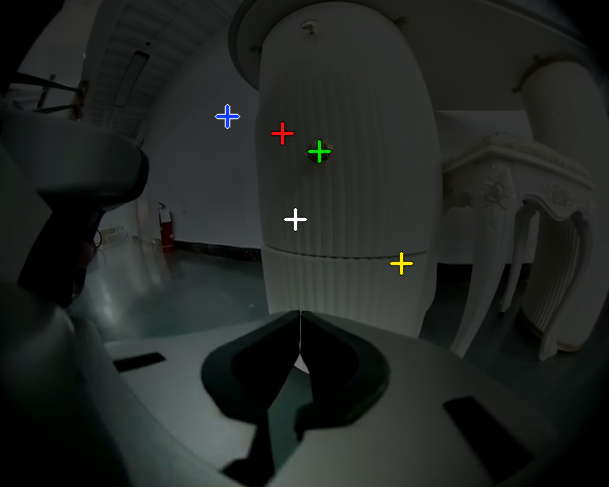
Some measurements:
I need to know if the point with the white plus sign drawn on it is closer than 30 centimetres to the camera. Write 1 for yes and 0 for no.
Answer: 1
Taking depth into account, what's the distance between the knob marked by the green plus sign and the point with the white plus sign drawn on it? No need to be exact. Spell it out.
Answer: eight centimetres
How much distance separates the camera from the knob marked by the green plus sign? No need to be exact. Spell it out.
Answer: thirteen centimetres
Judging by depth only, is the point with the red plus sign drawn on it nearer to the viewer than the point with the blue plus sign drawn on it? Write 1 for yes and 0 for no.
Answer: 1
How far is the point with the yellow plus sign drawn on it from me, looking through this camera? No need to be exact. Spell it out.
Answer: sixteen centimetres
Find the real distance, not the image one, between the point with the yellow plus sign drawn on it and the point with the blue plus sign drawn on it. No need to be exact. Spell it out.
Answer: one hundred twenty-eight centimetres
